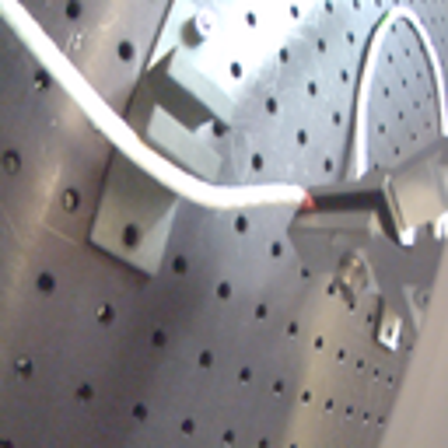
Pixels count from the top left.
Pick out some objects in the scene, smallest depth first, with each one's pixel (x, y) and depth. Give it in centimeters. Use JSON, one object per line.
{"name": "metal connector block", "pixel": [134, 215], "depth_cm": 13.5}
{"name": "silver screw", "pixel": [204, 22], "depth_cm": 14.7}
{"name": "white cable", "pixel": [358, 141], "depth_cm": 21.9}

